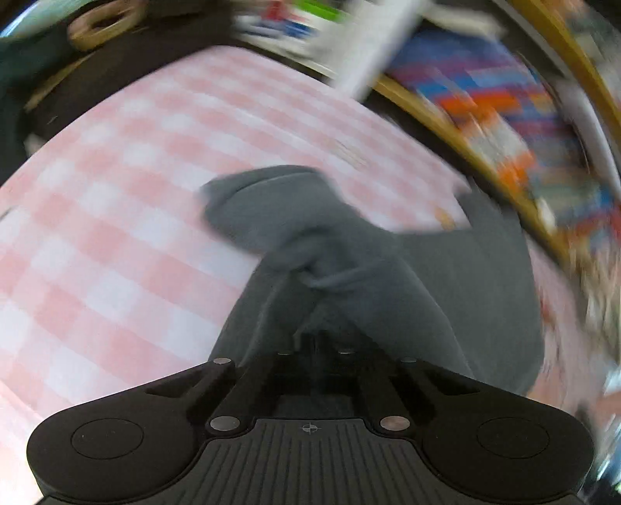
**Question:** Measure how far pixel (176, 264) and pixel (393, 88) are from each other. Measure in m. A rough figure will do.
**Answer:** 0.41

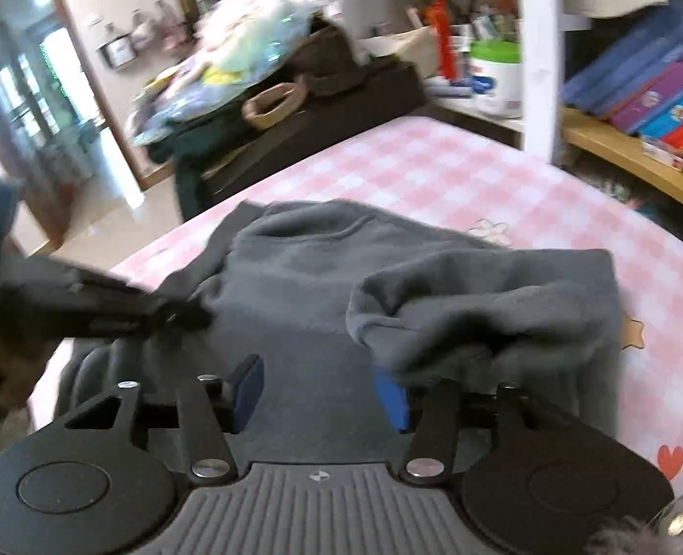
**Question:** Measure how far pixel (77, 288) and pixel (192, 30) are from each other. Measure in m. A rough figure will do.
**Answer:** 2.34

